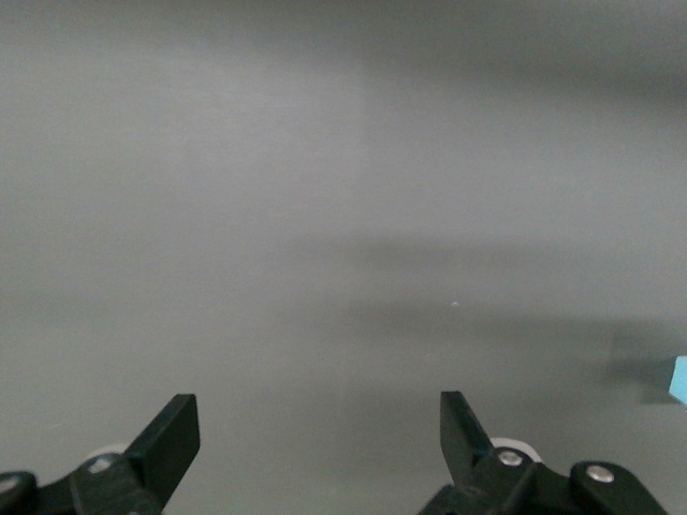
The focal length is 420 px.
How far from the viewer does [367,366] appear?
54.9cm

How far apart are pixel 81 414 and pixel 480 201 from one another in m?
0.58

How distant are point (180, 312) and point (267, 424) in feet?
0.62

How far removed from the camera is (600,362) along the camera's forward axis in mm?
569

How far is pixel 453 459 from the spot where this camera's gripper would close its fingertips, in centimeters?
5.4

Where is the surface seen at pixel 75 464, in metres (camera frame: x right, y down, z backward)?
(-0.367, 0.274, -0.558)

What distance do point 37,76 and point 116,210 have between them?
0.523 ft

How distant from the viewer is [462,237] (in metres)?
0.52

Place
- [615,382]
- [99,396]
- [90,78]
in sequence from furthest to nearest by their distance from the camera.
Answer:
1. [615,382]
2. [99,396]
3. [90,78]

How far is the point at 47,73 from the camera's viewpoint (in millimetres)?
446

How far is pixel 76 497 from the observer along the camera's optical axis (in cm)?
9.3

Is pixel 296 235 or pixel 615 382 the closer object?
pixel 296 235

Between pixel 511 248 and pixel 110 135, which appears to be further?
pixel 511 248

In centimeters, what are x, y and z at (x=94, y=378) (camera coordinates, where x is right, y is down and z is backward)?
(-32.4, 15.0, -53.1)

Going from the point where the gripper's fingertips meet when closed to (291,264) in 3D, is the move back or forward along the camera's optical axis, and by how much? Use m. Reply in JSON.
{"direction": "forward", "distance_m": 0.347}

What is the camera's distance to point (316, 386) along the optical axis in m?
0.55

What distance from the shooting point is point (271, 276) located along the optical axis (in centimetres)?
51.3

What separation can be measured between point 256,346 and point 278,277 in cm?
9.7

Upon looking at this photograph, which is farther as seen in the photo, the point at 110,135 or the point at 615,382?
the point at 615,382

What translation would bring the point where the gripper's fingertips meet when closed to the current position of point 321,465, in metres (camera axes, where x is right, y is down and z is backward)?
(-0.025, 0.222, -0.416)

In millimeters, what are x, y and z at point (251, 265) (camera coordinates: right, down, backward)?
(-116, 4, -509)

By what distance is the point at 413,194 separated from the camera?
500 millimetres

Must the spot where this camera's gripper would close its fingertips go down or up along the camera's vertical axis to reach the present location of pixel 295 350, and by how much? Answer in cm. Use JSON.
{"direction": "down", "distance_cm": 5.2}

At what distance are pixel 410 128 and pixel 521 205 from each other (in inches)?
6.59

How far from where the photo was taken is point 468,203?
506 mm

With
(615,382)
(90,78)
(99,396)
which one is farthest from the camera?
(615,382)

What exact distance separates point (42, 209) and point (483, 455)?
548 millimetres
